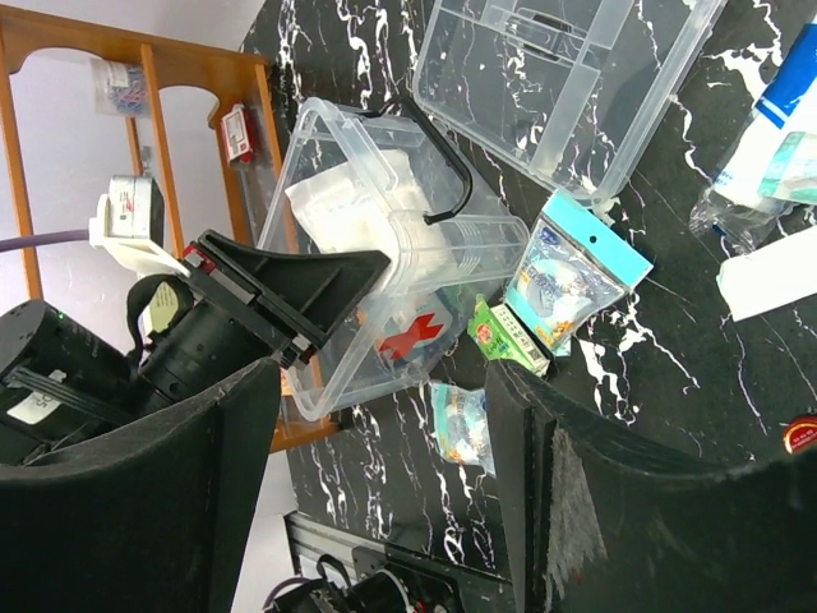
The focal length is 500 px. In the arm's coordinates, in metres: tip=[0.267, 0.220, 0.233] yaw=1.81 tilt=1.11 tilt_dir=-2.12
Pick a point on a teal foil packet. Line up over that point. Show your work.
Teal foil packet: pixel (577, 268)
Going straight down, the gripper lands at: (707, 300)
Offset right in the image ~ -0.074 m
Offset up in the image ~ 0.012 m
Image right, in the arm's axes = (cos(yaw), sin(yaw)) = (cos(1.81), sin(1.81)) = (-0.237, 0.972)
Image up, in the arm's axes = (-sin(yaw), cos(yaw)) = (-0.972, -0.237)
Move = offset right * image right + offset up * image up = -0.074 * (-0.237, 0.972) + 0.012 * (-0.972, -0.237) = (0.006, -0.075) m
Target = tip + move = (0.267, 0.220) + (0.006, -0.075) = (0.273, 0.145) m
Length of the move = sqrt(0.006**2 + (-0.075)**2) = 0.075 m
Lined up before the move (within 0.02 m)? 0.075 >= 0.02, so no
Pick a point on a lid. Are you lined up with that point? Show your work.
Lid: pixel (563, 86)
Going straight down, the gripper lands at: (707, 300)
Offset right in the image ~ -0.102 m
Offset up in the image ~ 0.130 m
Image right, in the arm's axes = (cos(yaw), sin(yaw)) = (cos(1.81), sin(1.81)) = (-0.237, 0.972)
Image up, in the arm's axes = (-sin(yaw), cos(yaw)) = (-0.972, -0.237)
Move = offset right * image right + offset up * image up = -0.102 * (-0.237, 0.972) + 0.130 * (-0.972, -0.237) = (-0.102, -0.130) m
Target = tip + move = (0.267, 0.220) + (-0.102, -0.130) = (0.165, 0.090) m
Length of the move = sqrt((-0.102)**2 + (-0.130)**2) = 0.165 m
Lined up (within 0.02 m)? 0.165 >= 0.02, so no
